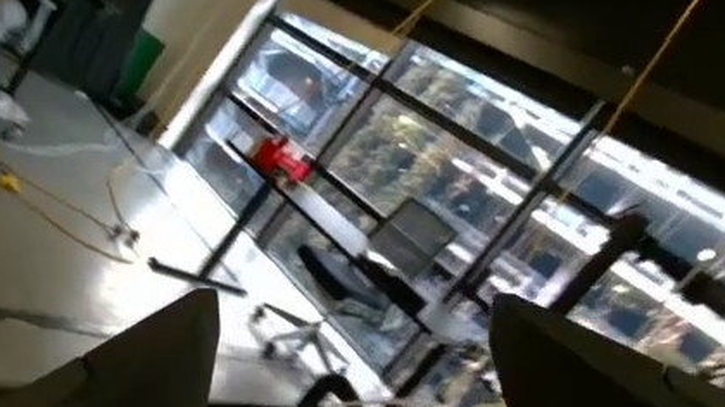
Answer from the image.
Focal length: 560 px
Please tell me the depth of point 237,366 as seen from the camera. I need it in metres.
2.55
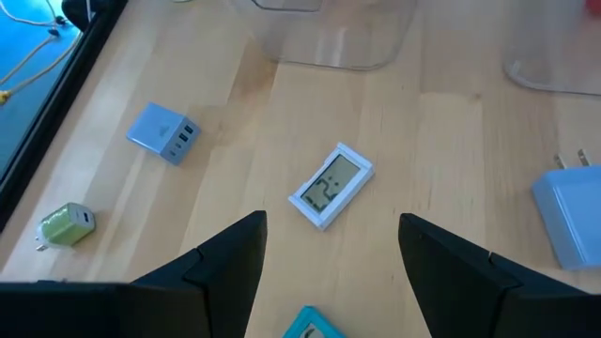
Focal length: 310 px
Please tell me the depth of point 324,134 as seen from the camera. I need it in metres.
0.27
